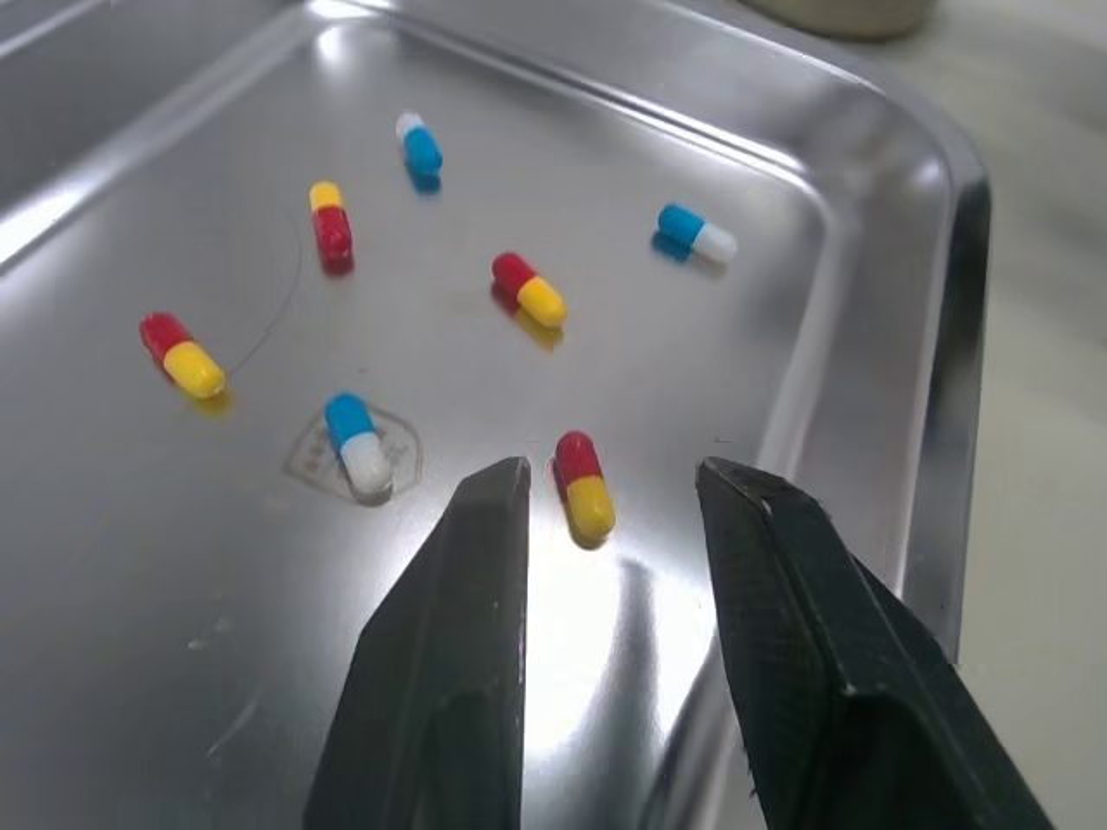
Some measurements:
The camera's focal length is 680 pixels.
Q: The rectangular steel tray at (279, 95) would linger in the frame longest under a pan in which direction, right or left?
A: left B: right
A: A
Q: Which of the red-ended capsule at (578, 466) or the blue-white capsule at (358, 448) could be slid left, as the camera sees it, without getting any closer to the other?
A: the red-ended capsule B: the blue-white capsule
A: B
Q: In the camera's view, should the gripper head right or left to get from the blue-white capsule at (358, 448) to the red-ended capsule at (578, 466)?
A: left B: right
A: B
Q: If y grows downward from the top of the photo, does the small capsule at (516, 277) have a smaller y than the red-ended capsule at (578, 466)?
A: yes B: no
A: A
